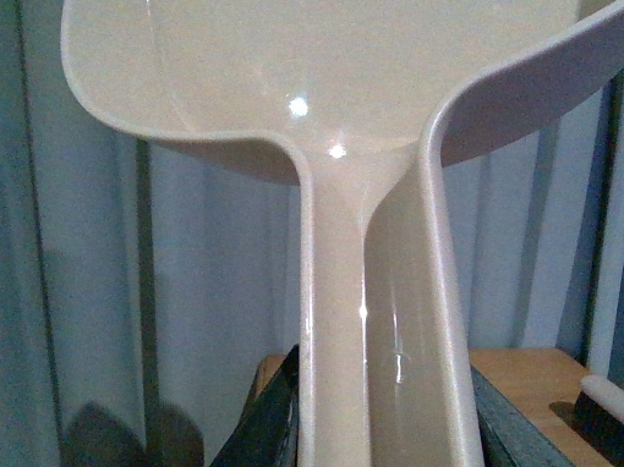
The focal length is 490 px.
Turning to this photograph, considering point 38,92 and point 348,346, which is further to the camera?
point 38,92

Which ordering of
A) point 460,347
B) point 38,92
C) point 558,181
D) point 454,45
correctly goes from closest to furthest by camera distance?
point 460,347, point 454,45, point 38,92, point 558,181

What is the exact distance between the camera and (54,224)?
0.60 meters

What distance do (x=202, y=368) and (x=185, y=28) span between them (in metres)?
0.54

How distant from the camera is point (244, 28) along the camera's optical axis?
0.688 ft

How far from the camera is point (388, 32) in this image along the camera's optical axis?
0.608ft

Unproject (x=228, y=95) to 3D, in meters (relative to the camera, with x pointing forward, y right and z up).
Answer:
(0.203, -0.034, 0.056)

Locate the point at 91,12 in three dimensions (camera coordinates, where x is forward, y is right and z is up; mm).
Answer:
(189, -82, 82)

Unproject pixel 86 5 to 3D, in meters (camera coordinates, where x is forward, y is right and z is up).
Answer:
(0.188, -0.084, 0.085)

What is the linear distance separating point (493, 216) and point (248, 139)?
2.249 feet

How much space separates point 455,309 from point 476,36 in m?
0.13

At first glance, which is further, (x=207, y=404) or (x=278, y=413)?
(x=207, y=404)

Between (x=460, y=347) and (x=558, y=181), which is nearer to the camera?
(x=460, y=347)

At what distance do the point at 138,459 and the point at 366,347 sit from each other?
0.73m

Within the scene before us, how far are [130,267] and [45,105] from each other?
221mm

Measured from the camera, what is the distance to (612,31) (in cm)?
8.7

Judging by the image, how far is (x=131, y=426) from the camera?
687 millimetres

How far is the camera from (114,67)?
7.37 inches

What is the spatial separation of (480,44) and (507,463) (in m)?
0.15

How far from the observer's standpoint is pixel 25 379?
66.1 centimetres

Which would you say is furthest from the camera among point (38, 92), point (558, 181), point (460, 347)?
point (558, 181)

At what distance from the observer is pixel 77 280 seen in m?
0.62

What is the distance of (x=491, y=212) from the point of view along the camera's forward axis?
2.380 feet
